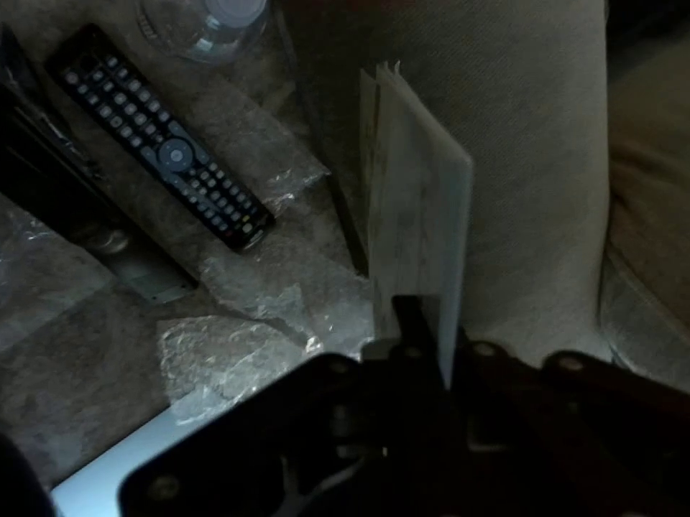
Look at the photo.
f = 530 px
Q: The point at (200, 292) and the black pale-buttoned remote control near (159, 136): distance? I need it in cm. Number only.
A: 14.7
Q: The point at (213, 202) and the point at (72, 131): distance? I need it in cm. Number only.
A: 11.4
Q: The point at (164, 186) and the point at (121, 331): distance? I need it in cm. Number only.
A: 13.5
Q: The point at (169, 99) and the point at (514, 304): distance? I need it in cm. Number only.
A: 33.7
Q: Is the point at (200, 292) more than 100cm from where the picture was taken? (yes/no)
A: no
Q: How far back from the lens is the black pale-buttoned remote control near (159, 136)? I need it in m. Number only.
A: 0.392
